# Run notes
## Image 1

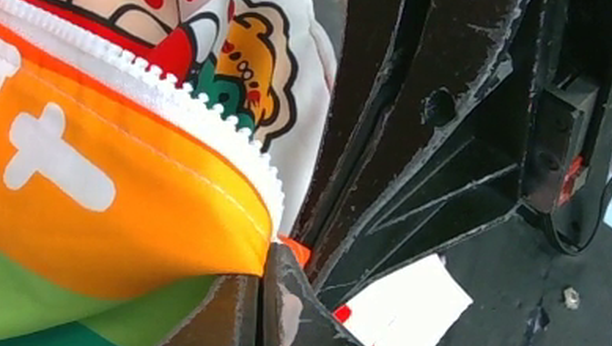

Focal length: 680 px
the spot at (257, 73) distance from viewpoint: 314 millimeters.
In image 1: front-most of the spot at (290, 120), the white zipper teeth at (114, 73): The white zipper teeth at (114, 73).
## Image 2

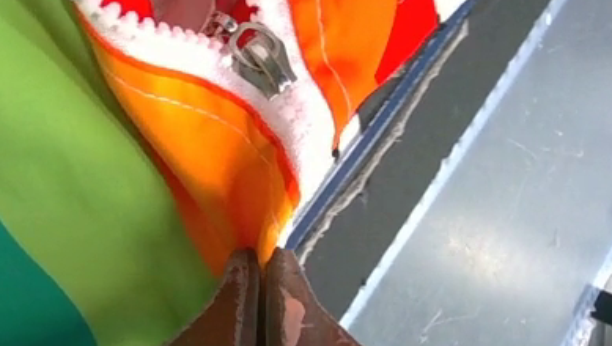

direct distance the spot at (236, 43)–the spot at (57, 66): 35 millimeters.
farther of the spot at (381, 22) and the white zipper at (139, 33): The spot at (381, 22).
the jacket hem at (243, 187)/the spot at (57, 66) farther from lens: The jacket hem at (243, 187).
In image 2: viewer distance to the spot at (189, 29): 139 millimeters.
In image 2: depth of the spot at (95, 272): 142 millimeters.
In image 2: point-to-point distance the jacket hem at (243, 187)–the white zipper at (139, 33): 39 millimeters.
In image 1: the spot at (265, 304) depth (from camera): 113 millimeters.
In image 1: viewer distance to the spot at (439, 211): 210 millimeters.
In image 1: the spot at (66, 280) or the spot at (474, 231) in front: The spot at (66, 280).
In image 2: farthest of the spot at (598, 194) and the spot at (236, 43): The spot at (598, 194).
